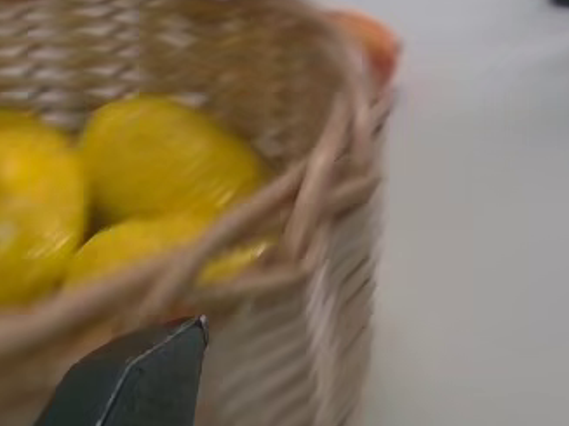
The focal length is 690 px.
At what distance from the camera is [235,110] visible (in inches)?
10.08

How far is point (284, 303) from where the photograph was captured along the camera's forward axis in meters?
0.120

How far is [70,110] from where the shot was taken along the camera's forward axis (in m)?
0.273

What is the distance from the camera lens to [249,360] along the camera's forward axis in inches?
4.83

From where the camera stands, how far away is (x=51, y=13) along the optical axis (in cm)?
25.8

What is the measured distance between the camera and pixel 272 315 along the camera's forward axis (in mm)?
120

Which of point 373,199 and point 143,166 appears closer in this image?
point 373,199

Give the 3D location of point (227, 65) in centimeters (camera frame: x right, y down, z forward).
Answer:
(-2.0, -5.2, 25.4)

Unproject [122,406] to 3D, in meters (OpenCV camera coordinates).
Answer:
(-0.017, 0.020, 0.071)

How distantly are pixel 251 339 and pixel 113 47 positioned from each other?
176mm

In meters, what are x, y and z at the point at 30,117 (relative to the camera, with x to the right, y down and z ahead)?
(-0.092, -0.034, 0.266)

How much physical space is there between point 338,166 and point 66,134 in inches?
6.38

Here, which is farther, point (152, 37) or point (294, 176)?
point (152, 37)

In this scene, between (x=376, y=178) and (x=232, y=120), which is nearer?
(x=376, y=178)

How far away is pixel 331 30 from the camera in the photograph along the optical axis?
0.207m

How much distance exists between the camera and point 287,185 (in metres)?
0.123

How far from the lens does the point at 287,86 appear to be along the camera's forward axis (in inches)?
9.20

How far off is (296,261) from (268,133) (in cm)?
13.2

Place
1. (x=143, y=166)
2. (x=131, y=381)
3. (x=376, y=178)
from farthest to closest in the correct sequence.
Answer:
(x=143, y=166)
(x=376, y=178)
(x=131, y=381)

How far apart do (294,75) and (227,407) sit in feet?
0.430

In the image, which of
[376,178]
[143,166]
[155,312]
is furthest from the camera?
[143,166]

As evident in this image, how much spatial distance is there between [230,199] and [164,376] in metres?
0.149

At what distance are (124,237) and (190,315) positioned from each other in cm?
11.4
